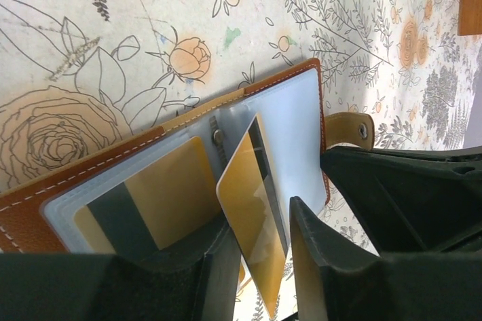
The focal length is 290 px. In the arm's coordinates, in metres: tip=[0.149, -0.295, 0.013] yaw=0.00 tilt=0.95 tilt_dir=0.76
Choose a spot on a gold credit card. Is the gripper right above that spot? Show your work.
Gold credit card: pixel (245, 188)
Going straight down, the gripper lands at: (267, 202)
Error right in the image ≈ -0.025 m
Error up in the image ≈ 0.018 m
Image right, in the arm's axes = (cos(yaw), sin(yaw)) = (cos(0.00), sin(0.00)) = (1.000, 0.000)
Image up, in the arm's axes = (-sin(yaw), cos(yaw)) = (0.000, 1.000)
Move = error right · image right + error up · image up = -0.025 · (1.000, 0.000) + 0.018 · (0.000, 1.000) = (-0.025, 0.018) m
New position = tip + move = (0.149, -0.295) + (-0.025, 0.018) = (0.124, -0.277) m
Length of the move = √((-0.025)² + 0.018²) = 0.031 m
Lined up (within 0.02 m)? 0.031 ≥ 0.02, so no
